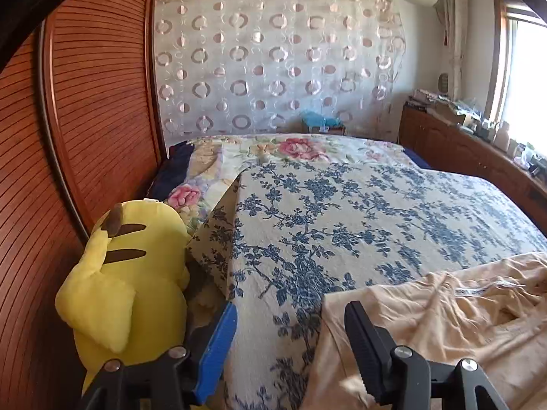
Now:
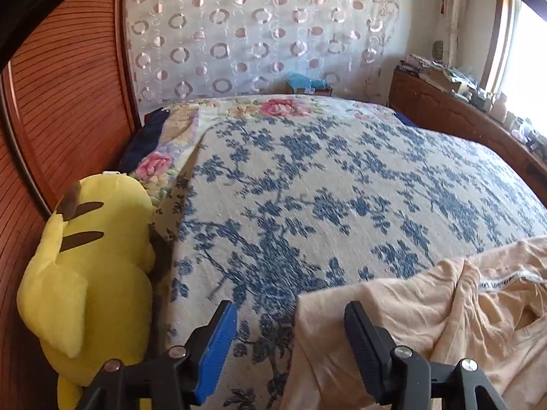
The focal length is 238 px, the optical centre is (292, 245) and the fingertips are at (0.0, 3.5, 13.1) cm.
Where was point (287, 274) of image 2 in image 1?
[314, 282]
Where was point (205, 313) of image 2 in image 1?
[257, 308]
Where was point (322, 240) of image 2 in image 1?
[339, 260]
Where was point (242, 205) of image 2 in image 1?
[279, 234]
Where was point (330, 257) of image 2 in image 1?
[345, 272]
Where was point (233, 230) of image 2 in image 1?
[274, 252]
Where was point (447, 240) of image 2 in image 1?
[436, 260]
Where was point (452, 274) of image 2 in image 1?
[434, 281]
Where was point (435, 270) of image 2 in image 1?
[421, 279]
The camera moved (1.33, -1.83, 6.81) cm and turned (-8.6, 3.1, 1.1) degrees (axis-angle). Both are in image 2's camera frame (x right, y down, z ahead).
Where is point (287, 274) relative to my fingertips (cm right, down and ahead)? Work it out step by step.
In image 1: (314, 282)
Lens distortion: small
With the camera's turn undone = (314, 282) rotated by (8.6, -3.1, -1.1) degrees = (301, 246)
Shift in y = 246 − 274 = -28 px
Pixels from centre = 246 − 245 = 1 px
Depth = (focal length × move down − pixels from centre × move ahead) ÷ shift = (238 × (-1.83) − 1 × 6.81) ÷ (-28) = (-435.54 − 6.81) ÷ (-28) = -442.35 ÷ (-28) = 15.8 cm
Right of the camera = (x − centre x) × depth ÷ focal length = (287 − 292) × 15.8 ÷ 238 = -0.3 cm
Down from the camera = (y − centre y) × depth ÷ focal length = (274 − 245) × 15.8 ÷ 238 = 1.9 cm
From the fingertips = (right, down, depth) − fingertips = (-0.3, 1.9, 15.8) − (0.0, 3.5, 13.1) = (-0.3, -1.6, 2.7) cm
Between the fingers? no
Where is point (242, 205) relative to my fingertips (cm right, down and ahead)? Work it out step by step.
In image 1: (279, 234)
Lens distortion: too large to triangulate
Estimated depth ≈ 20.1 cm
Right of the camera = (x − centre x) × depth ÷ focal length = (242 − 292) × 20.1 ÷ 238 = -4.2 cm
Down from the camera = (y − centre y) × depth ÷ focal length = (205 − 245) × 20.1 ÷ 238 = -3.4 cm
From the fingertips = (right, down, depth) − fingertips = (-4.2, -3.4, 20.1) − (0.0, 3.5, 13.1) = (-4.2, -6.9, 7.0) cm
Between the fingers? no
